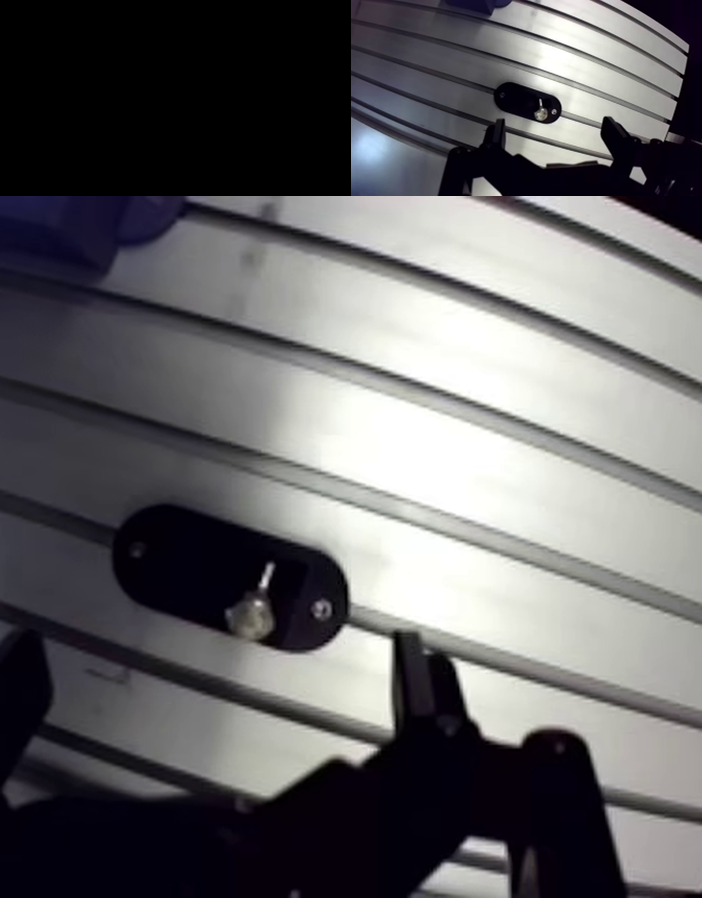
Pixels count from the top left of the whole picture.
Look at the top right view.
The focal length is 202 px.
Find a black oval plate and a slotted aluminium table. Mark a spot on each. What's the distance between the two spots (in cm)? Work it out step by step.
Black oval plate: pixel (517, 99), depth: about 29.7 cm
Slotted aluminium table: pixel (602, 67), depth: about 30.3 cm
Offset across the image: about 14.7 cm
Depth offset = 30.3 - 29.7 = 0.6 cm
Distance = sqrt(offset across the image^2 + depth offset^2) = sqrt(14.7^2 + 0.6^2) = 14.7 cm
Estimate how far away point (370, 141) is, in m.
0.298
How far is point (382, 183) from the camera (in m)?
0.311
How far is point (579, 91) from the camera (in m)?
0.308
